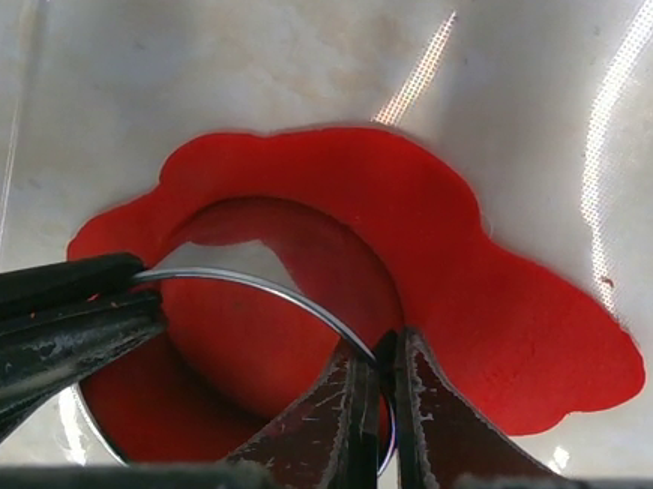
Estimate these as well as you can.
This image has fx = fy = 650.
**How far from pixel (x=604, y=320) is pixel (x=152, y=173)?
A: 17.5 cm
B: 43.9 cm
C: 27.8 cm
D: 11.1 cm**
D

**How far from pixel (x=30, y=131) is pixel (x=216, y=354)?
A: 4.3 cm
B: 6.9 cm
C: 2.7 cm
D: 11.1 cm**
B

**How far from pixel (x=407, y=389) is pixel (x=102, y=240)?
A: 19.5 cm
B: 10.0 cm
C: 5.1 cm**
B

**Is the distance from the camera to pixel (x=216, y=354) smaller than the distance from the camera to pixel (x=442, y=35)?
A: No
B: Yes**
A

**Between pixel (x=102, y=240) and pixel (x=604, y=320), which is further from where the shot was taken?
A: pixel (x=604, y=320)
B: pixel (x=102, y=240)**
B

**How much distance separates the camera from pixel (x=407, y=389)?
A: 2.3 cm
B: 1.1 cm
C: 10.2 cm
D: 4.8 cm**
C

